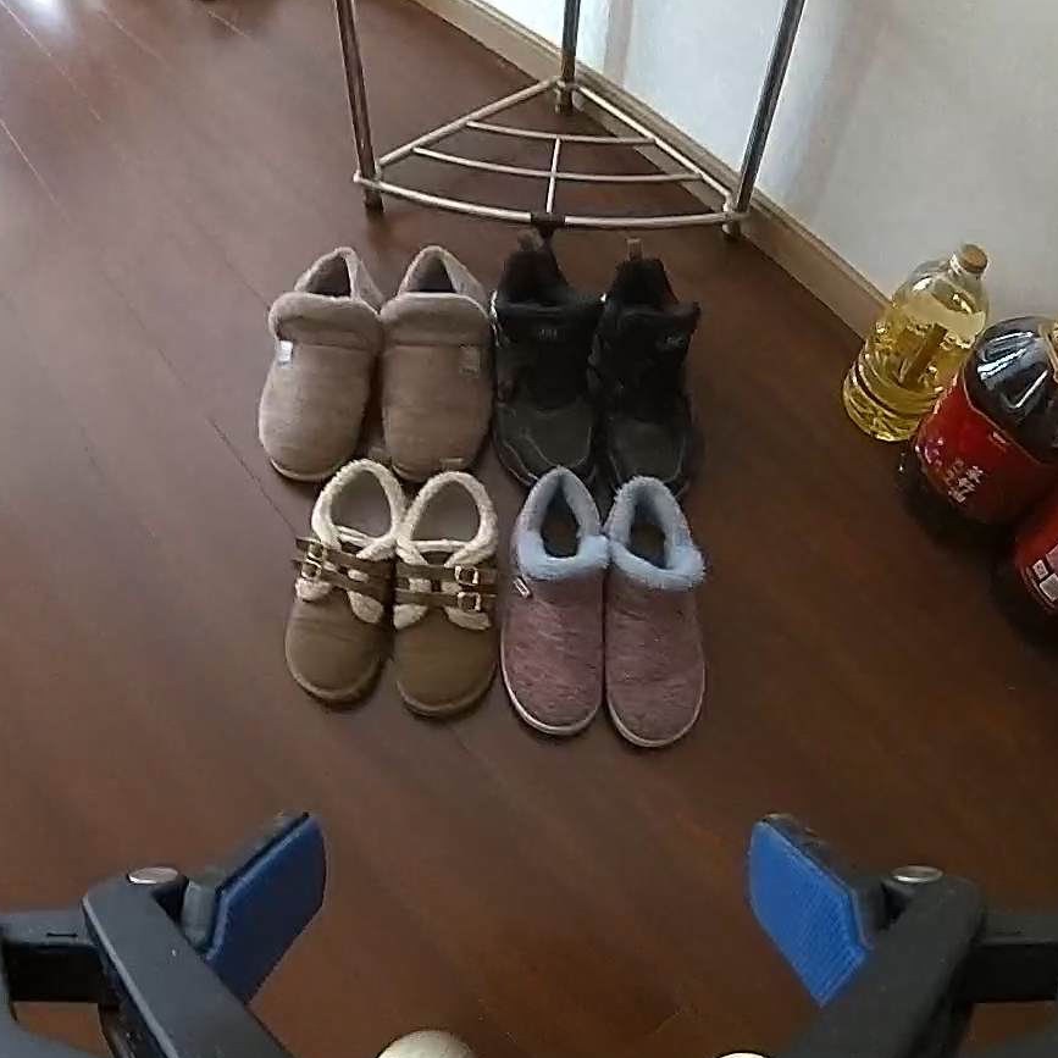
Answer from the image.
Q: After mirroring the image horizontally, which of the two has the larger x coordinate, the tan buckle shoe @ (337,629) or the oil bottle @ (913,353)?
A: The tan buckle shoe
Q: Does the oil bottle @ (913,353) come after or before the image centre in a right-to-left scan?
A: Before
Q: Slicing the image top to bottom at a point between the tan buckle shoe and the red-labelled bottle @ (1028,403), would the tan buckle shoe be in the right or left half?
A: Left
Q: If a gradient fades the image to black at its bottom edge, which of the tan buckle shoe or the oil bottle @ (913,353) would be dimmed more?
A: The tan buckle shoe
